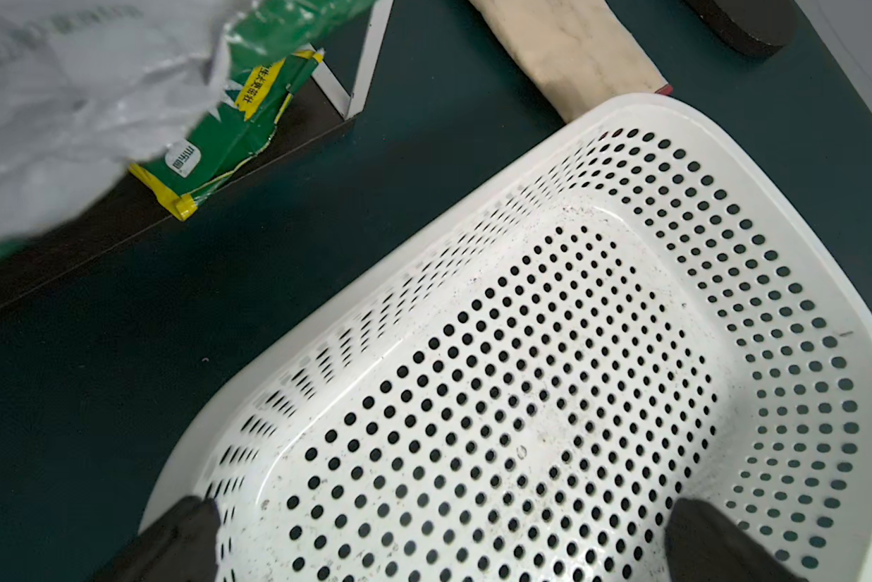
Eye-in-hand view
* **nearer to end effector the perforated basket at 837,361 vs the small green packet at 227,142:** the small green packet
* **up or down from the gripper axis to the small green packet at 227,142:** up
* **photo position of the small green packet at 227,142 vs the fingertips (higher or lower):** higher
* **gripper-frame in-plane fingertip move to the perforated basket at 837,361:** right: 23.1 cm, down: 8.7 cm
